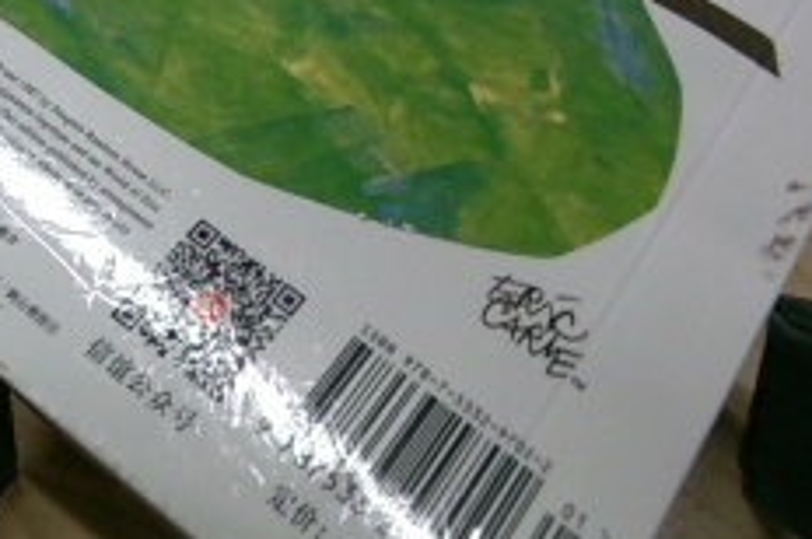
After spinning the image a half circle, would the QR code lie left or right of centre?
right
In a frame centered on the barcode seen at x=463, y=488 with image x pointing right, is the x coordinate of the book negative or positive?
negative
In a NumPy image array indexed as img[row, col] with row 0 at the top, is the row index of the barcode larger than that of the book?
yes
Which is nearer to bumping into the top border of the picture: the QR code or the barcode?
the QR code
